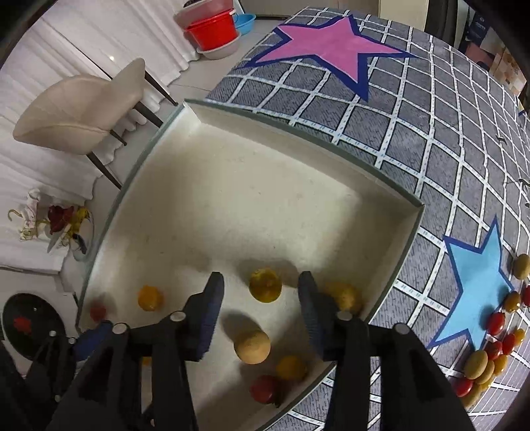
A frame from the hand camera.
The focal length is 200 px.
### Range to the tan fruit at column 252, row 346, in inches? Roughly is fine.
Around 4 in.

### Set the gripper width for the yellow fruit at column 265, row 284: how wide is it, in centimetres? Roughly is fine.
Around 2 cm.

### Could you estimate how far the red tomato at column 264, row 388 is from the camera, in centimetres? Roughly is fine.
Around 11 cm.

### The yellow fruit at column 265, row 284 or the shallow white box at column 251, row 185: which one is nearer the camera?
The yellow fruit.

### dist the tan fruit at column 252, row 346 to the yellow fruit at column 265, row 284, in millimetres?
Around 41 mm.

